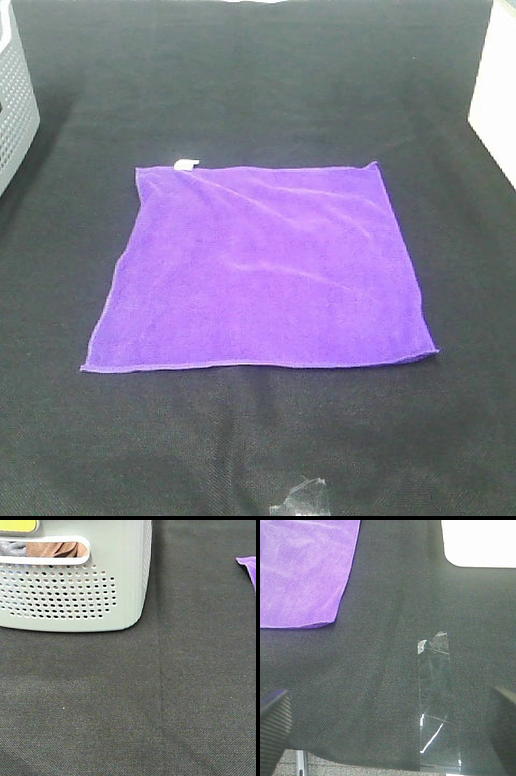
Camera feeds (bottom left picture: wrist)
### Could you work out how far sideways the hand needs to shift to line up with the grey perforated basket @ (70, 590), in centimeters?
left by 7.3 cm

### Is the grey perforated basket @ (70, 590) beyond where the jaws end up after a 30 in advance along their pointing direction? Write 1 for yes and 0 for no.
0

